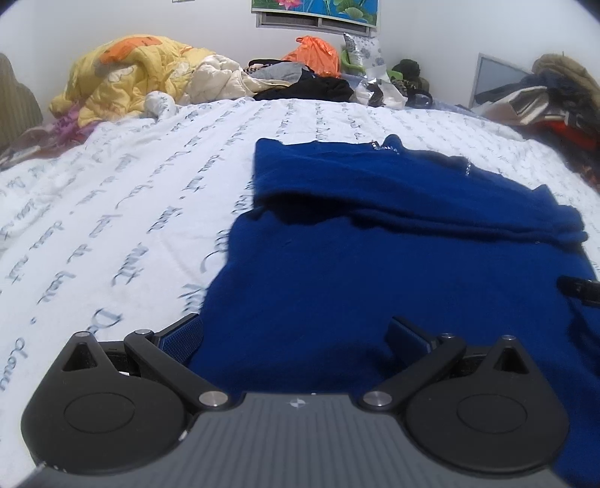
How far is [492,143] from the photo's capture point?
0.540 meters

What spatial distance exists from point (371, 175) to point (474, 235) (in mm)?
112

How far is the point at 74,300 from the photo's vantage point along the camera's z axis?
0.499 ft

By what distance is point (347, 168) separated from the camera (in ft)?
0.803

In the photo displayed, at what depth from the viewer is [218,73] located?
24.94 inches

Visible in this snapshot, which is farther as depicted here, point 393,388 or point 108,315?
point 108,315

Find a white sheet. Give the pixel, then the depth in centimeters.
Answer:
(131,210), 24.1 centimeters

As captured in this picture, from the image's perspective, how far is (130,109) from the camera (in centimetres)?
60.6

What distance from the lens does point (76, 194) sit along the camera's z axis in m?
0.266

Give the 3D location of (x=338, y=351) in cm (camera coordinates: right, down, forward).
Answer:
(2.1, 4.9, 13.2)

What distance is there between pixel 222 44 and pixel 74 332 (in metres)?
2.235

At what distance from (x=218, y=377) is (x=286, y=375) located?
3.2 cm

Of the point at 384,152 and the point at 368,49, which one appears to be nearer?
the point at 384,152

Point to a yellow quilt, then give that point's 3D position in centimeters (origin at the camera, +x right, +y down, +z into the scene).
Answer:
(124, 75), at (-49.1, -50.3, 56.4)

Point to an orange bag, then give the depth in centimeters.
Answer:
(315, 51), 127.4 centimeters

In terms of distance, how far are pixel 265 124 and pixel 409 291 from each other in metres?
0.413

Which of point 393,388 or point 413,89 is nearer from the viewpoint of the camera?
point 393,388

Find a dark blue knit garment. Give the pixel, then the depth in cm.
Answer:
(375, 262), 18.8 cm

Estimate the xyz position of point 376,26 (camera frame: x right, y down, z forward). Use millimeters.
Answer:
(759, -2152, 1947)

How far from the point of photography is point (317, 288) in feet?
0.548

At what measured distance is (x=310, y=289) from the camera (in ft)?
0.544
